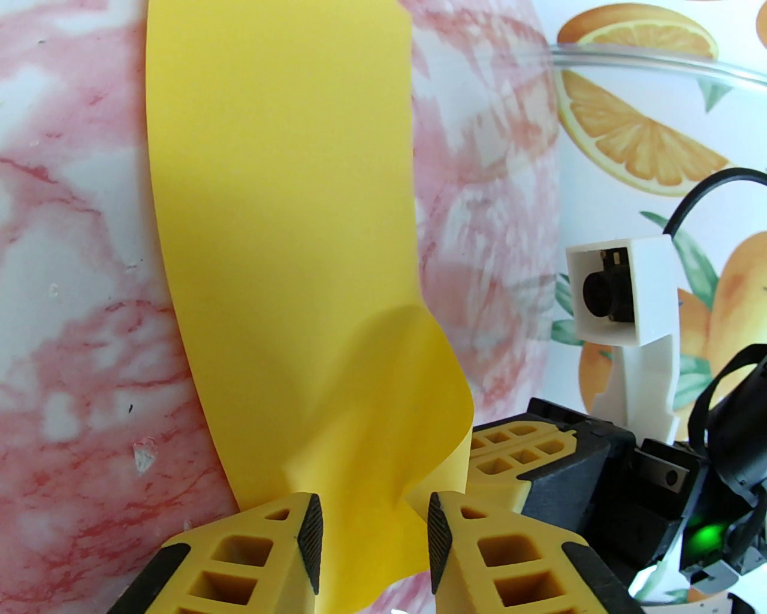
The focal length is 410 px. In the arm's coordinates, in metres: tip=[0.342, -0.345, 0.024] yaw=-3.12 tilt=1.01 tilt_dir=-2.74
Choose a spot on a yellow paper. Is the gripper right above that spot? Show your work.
Yellow paper: at (331, 384)
Where the gripper would land: (307, 479)
Gap right in the image ≈ 0.012 m
Gap up in the image ≈ 0.024 m
Image right, in the arm's axes = (cos(yaw), sin(yaw)) = (cos(-3.12), sin(-3.12)) = (-1.000, -0.022)
Image up, in the arm's axes = (-sin(yaw), cos(yaw)) = (0.022, -1.000)
Move = gap right · image right + gap up · image up = 0.012 · (-1.000, -0.022) + 0.024 · (0.022, -1.000) = (-0.011, -0.024) m
New position = tip + move = (0.342, -0.345) + (-0.011, -0.024) = (0.331, -0.369) m
Distance to move = √((-0.011)² + (-0.024)²) = 0.026 m
Lined up (within 0.02 m)? 0.026 ≥ 0.02, so no
